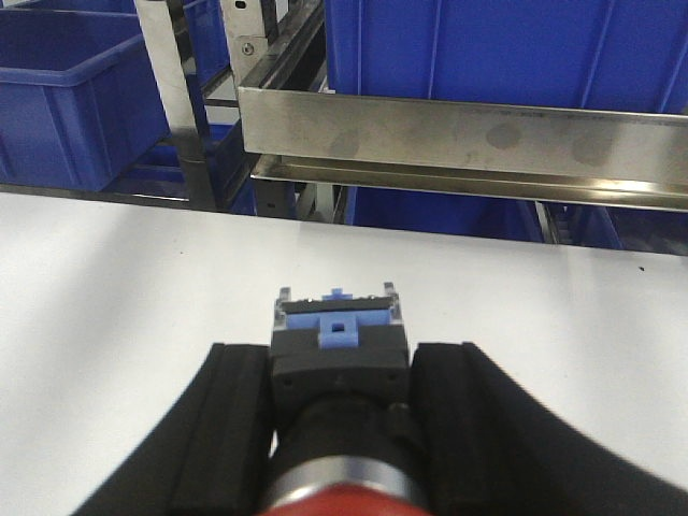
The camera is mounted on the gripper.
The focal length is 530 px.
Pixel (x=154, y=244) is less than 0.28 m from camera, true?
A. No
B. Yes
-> A. No
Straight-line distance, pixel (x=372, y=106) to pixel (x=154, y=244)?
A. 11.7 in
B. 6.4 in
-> A. 11.7 in
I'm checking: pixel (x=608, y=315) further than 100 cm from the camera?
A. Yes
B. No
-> B. No
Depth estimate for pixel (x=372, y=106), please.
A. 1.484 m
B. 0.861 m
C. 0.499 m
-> C. 0.499 m
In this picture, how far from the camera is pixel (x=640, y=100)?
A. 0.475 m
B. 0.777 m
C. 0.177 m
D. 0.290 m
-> A. 0.475 m
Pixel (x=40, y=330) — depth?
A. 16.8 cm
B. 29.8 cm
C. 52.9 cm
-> C. 52.9 cm
